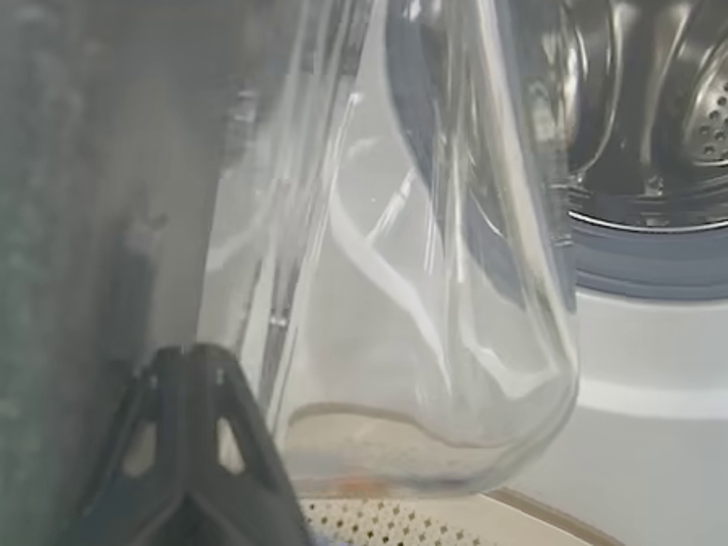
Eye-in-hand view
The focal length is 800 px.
Input: From pixel (624, 127), how far is pixel (608, 215)? I need it in cm.
Output: 6 centimetres.
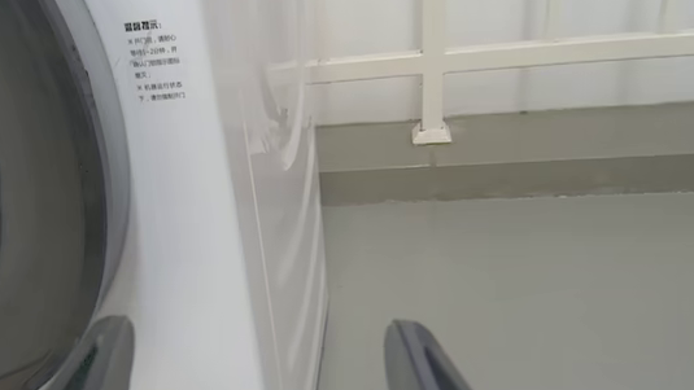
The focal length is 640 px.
Input: From pixel (12, 217), how far is pixel (291, 319)? I need it in cm.
Output: 26 centimetres.
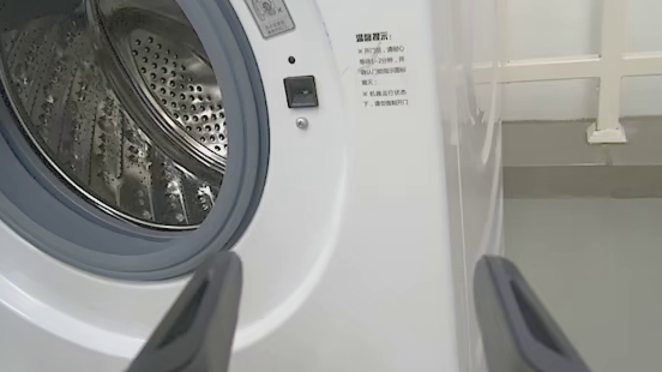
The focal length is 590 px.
Input: From pixel (529, 161), how far is pixel (283, 106)? I need it in cm.
Output: 85 centimetres.
